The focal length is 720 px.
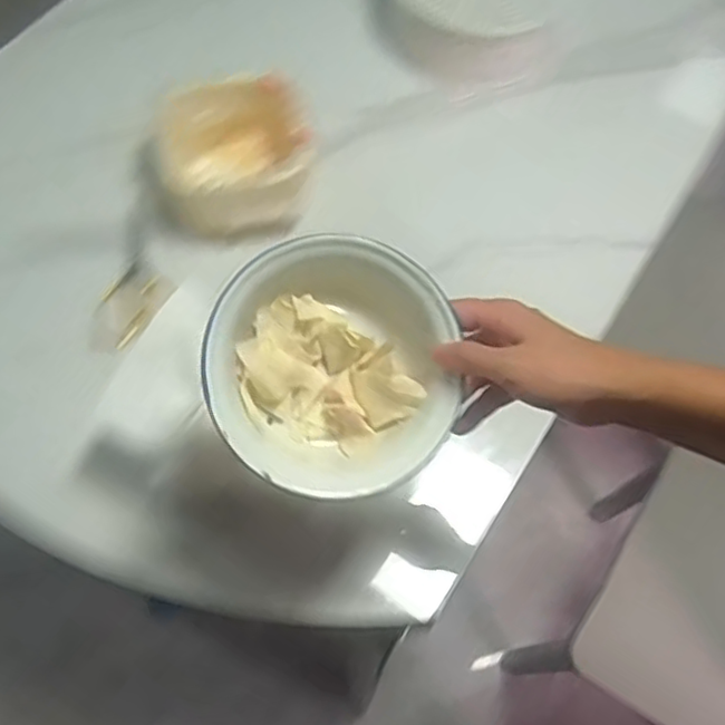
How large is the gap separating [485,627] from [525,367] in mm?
1056

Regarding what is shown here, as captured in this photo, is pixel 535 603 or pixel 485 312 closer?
pixel 485 312

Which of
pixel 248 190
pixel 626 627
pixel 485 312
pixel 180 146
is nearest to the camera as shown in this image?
pixel 485 312

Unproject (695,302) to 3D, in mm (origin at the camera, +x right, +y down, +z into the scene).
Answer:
(677, -121, 1466)

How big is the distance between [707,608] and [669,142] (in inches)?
31.58

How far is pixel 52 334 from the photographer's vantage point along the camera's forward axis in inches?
30.61

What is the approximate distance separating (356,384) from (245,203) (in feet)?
1.124

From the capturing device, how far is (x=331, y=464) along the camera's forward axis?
52.0 centimetres

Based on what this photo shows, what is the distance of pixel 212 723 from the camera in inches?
55.56

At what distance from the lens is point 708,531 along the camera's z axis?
0.975 metres

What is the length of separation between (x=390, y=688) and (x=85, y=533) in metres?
0.823

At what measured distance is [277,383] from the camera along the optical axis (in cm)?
51.1

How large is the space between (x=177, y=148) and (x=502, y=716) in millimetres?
1097

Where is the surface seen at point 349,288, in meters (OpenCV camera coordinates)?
(-0.010, -0.055, 0.537)

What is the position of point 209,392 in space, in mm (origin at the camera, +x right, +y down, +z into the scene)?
(-99, 19, 467)

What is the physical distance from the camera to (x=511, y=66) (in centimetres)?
100.8

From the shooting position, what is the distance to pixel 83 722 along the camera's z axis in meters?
1.332

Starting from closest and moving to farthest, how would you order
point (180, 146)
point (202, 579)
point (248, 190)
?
point (202, 579)
point (248, 190)
point (180, 146)

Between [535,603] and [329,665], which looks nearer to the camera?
[329,665]

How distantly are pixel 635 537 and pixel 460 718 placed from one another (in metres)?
0.536

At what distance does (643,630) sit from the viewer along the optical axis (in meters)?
0.984

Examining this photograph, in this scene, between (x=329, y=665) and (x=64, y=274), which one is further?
(x=329, y=665)

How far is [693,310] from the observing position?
4.846ft
